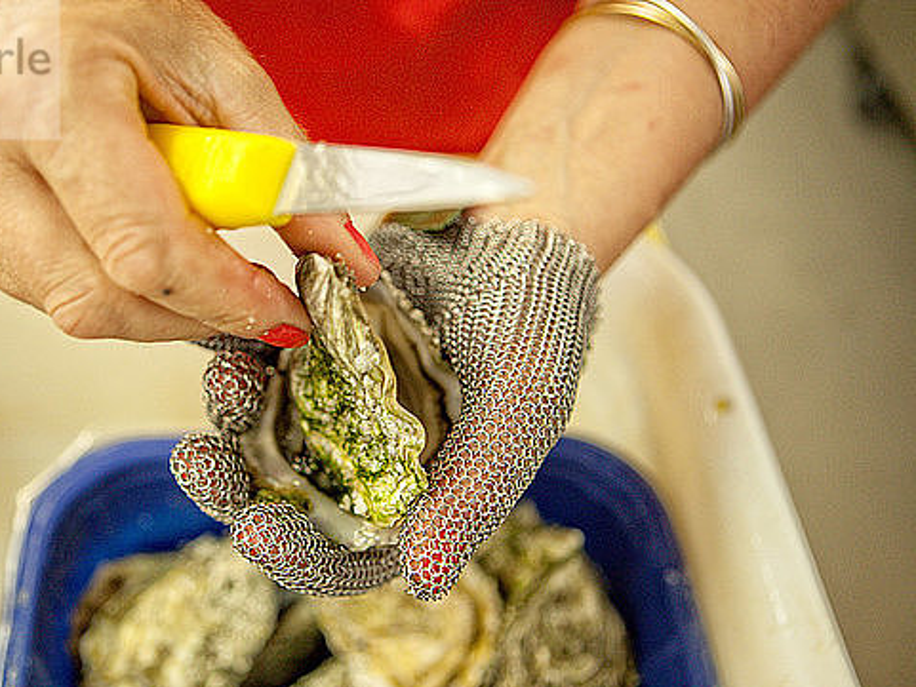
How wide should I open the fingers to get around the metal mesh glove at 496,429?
94 mm.
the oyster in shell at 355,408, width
58 mm.
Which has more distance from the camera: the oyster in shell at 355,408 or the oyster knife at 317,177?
The oyster in shell.
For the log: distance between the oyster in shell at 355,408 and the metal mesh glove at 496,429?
44 mm.
